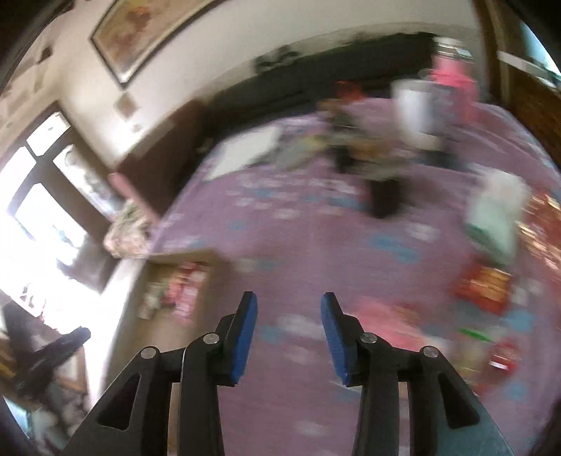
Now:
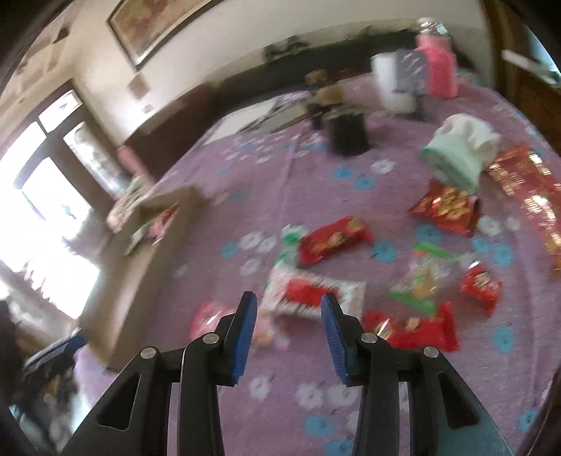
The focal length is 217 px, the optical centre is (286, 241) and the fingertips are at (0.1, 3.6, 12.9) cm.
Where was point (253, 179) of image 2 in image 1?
[280, 241]
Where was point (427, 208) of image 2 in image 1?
[468, 287]
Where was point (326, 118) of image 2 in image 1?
[364, 175]
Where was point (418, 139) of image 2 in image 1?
[453, 197]
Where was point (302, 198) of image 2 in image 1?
[343, 274]
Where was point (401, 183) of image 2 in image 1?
[443, 257]
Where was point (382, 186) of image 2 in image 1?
[425, 260]
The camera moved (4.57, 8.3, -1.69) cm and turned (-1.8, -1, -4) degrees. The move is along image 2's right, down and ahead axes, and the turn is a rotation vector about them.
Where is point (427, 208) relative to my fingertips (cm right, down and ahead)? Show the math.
Match in image 1: (468, 287)
Lens distortion: too large to triangulate
Depth ≈ 15.7 cm
Right of the camera ≈ 12.2 cm
Down from the camera ≈ -2.9 cm
Offset = (right, down, depth) − fingertips = (12.2, -2.9, 15.7) − (0.1, 3.6, 12.9) = (12.1, -6.5, 2.8) cm
Is that point where the fingertips would close? no
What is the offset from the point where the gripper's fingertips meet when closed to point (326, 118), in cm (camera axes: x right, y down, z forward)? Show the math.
Match in image 1: (364, 175)
Lens distortion: too large to triangulate
Depth ≈ 23.6 cm
Right of the camera ≈ 5.0 cm
Down from the camera ≈ -15.5 cm
Offset = (right, down, depth) − fingertips = (5.0, -15.5, 23.6) − (0.1, 3.6, 12.9) = (4.9, -19.1, 10.7) cm
Is that point where the fingertips would close? no
